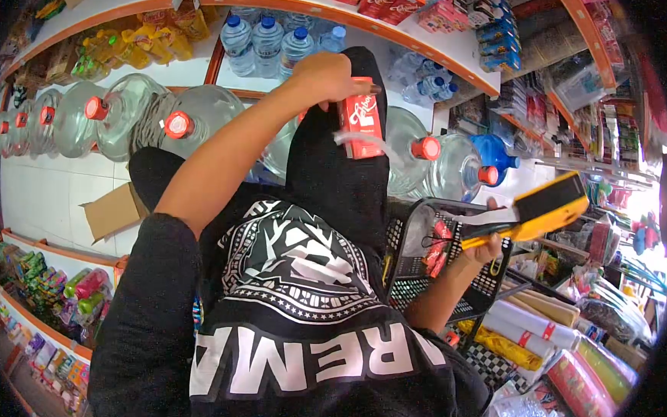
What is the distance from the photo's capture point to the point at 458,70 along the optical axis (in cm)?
49.9

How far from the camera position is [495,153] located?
0.95m

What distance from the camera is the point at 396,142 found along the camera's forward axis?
2.541 feet

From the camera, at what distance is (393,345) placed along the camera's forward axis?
19.5 cm

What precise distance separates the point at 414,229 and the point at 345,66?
739 mm

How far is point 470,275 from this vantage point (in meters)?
0.34

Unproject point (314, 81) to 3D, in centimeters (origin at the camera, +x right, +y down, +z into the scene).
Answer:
(-1.9, -13.6, 22.5)

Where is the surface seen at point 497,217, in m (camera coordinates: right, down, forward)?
(0.223, 0.013, 0.259)

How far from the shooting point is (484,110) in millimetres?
977

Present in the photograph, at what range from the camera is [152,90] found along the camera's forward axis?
1.435ft

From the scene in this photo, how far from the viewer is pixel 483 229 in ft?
0.90

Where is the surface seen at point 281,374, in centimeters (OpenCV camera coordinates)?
(-3.8, 12.7, 14.2)

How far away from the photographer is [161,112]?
1.463ft
